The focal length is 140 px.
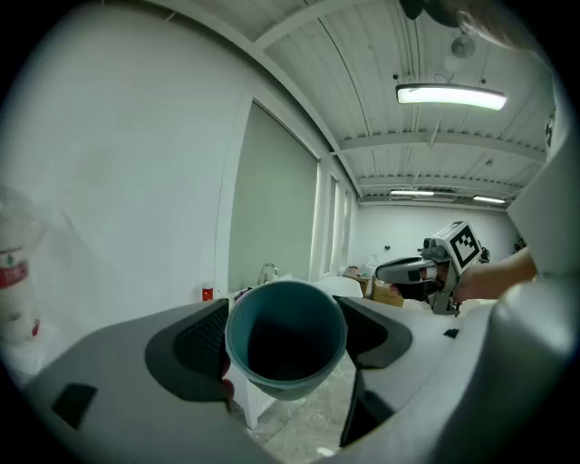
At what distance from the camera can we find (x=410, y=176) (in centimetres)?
274.3

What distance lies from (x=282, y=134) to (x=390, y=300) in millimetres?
3054

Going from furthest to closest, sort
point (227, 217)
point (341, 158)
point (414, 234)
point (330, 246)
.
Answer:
point (414, 234) > point (330, 246) > point (341, 158) > point (227, 217)

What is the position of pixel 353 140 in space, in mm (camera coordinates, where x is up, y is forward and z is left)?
(1593, 1956, -1120)

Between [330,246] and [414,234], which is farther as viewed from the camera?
[414,234]

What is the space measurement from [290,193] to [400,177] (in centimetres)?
337.7

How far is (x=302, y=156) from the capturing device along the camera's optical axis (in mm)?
1786

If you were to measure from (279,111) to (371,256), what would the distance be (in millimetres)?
4925

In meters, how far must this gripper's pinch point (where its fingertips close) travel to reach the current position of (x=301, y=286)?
0.015

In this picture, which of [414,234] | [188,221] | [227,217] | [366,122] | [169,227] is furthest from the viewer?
[414,234]

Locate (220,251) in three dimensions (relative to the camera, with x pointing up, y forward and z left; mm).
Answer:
(-115, 775, 411)

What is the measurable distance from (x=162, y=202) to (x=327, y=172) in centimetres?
227.8

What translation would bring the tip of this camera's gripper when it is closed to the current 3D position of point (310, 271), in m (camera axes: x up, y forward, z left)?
(-0.585, 2.063, -0.348)

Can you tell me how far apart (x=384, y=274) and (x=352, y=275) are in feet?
8.609

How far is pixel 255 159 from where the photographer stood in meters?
1.108

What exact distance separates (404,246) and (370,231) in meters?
1.337

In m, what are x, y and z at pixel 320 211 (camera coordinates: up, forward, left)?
(0.340, 2.174, -0.515)

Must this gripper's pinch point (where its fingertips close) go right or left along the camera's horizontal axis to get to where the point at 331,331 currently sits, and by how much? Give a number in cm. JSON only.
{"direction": "right", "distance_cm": 2.2}

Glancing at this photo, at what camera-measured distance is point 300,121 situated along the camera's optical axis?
1.391 metres

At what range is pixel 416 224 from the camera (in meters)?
3.675

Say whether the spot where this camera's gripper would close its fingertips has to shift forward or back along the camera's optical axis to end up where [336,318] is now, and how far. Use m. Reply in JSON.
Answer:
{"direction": "back", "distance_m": 0.030}

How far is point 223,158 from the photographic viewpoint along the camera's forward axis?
0.732 m

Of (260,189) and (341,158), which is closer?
(260,189)

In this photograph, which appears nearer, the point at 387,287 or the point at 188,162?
the point at 188,162

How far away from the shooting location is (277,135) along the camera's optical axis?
4.361 feet

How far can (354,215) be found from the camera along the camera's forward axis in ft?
13.994

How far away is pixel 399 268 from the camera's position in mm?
198
